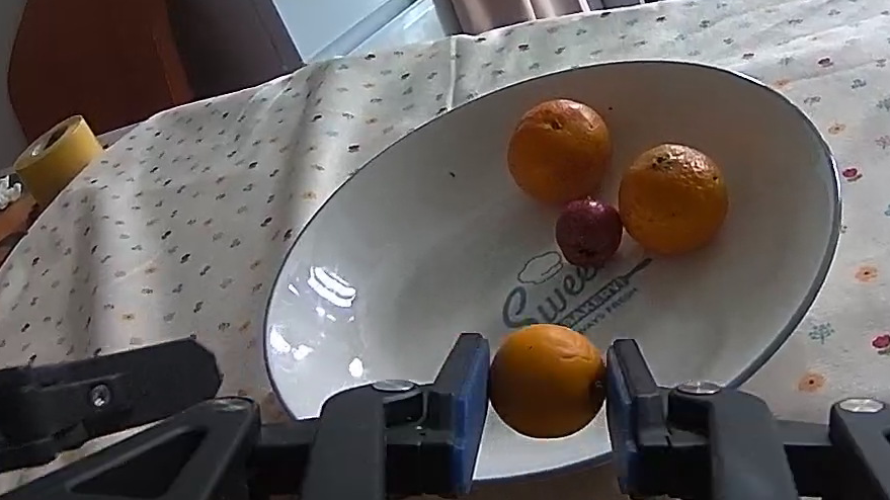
left or right: which way does the small dark red fruit seen at (589,230) go to reach the plate seen at (370,285)?
Answer: Left.
With fingers that open to 0.01 m, is the small dark red fruit seen at (589,230) narrow enough for the gripper to close around it? (Y/N)
Answer: N.
